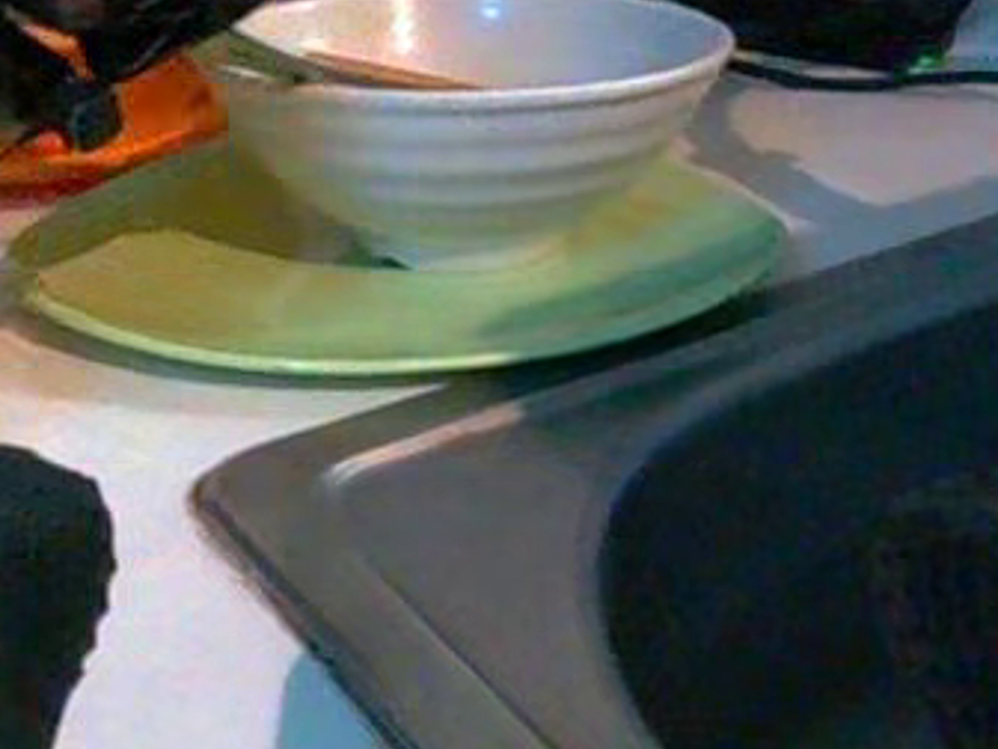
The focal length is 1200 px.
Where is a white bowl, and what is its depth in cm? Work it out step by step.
Pixel: (449, 179)
Endpoints: (233, 126), (684, 126)
Apparent size = 684 - 233 = 451 px
Real size ≈ 12.1 cm
Depth = focal length · real size / apparent size = 1200 · 12.1 / 451 = 32.2 cm
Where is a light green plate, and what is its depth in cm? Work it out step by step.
Pixel: (185, 260)
Endpoints: (13, 251), (758, 276)
Apparent size = √((758 - 13)² + (276 - 251)²) = 745 px
Real size ≈ 22.1 cm
Depth = focal length · real size / apparent size = 1200 · 22.1 / 745 = 35.6 cm
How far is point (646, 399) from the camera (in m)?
0.296
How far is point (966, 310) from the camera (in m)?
0.346
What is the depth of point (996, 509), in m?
0.088
